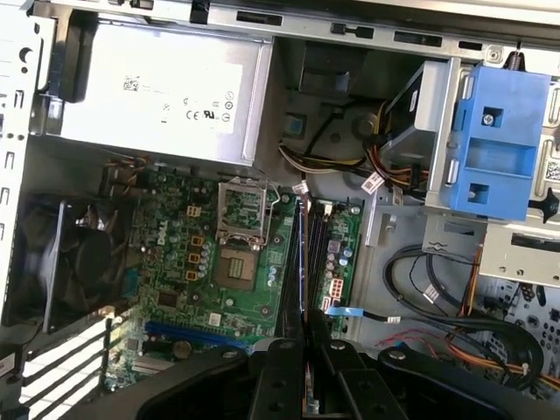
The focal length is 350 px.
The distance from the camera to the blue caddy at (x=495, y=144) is 19.4 centimetres.
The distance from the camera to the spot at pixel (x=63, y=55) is 20.9 centimetres.
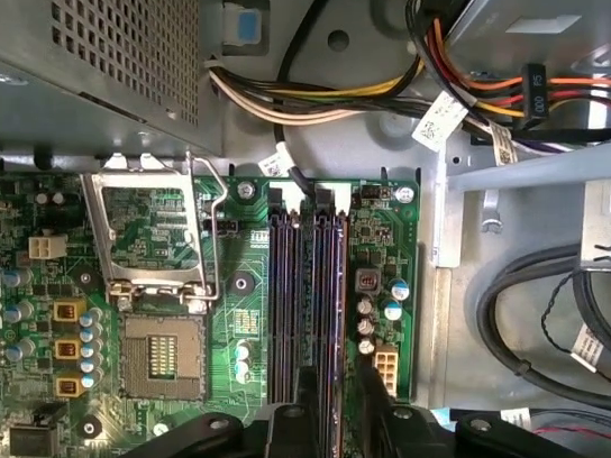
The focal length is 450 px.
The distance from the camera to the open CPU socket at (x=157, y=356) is 21.1 centimetres.
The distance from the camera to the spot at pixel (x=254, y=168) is 21.3 centimetres.
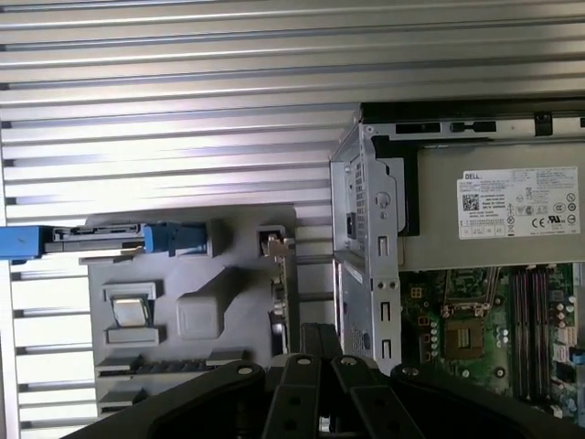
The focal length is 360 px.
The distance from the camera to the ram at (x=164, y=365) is 36.6 centimetres.
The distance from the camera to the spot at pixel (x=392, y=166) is 20.9 centimetres.
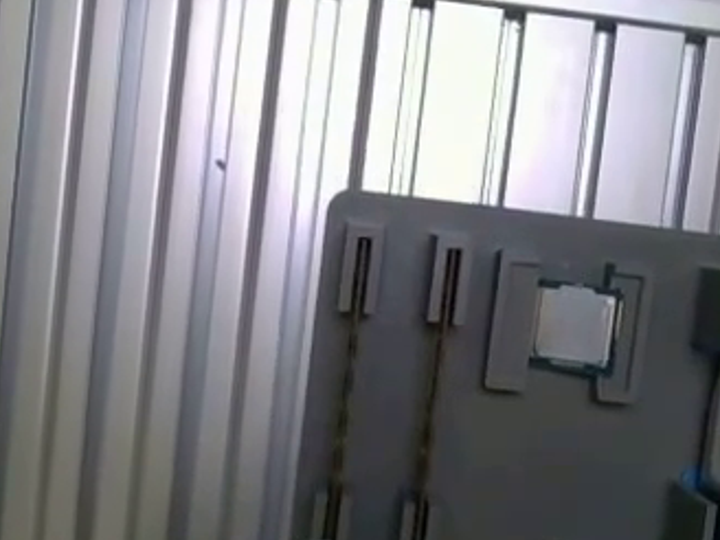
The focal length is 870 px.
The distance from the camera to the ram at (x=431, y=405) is 36.0 centimetres.
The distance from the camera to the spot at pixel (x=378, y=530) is 36.4 centimetres.
